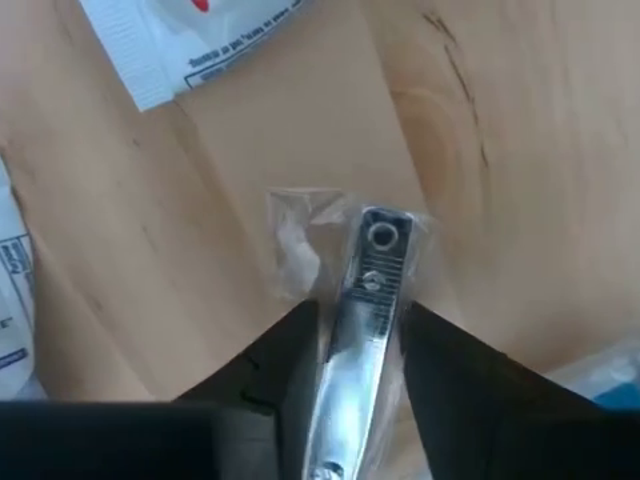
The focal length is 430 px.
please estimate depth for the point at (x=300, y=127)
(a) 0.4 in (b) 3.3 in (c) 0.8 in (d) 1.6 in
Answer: (b) 3.3 in
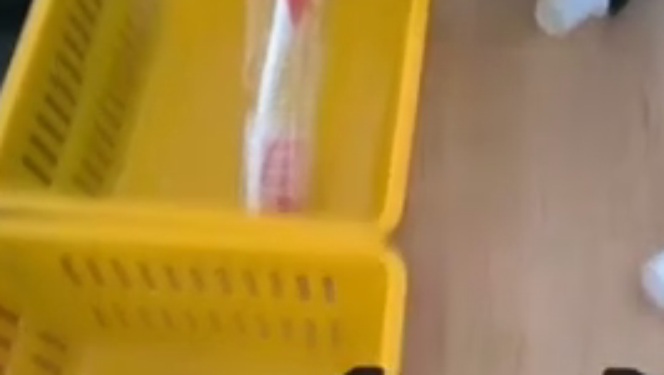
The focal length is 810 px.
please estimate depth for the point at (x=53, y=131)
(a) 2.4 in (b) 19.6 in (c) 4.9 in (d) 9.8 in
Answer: (d) 9.8 in
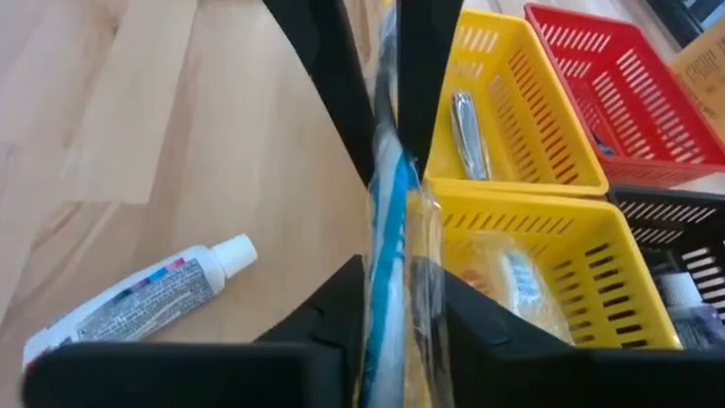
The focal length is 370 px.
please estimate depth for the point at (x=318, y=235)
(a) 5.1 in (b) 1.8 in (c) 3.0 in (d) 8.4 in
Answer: (d) 8.4 in
